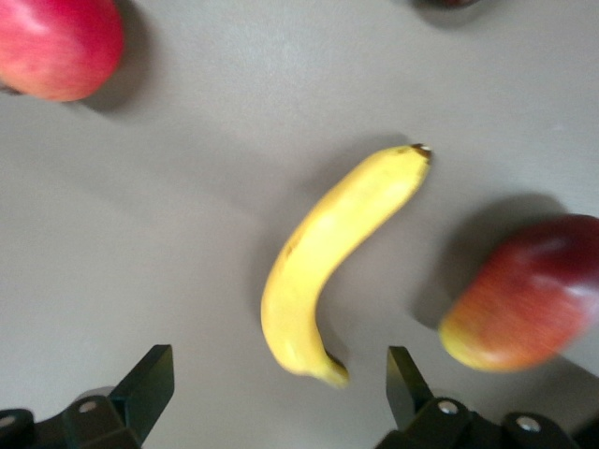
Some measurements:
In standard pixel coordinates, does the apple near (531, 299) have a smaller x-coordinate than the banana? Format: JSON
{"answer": "no"}

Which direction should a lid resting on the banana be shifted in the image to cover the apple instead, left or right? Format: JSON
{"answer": "right"}

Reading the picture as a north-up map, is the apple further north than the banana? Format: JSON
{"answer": "no"}

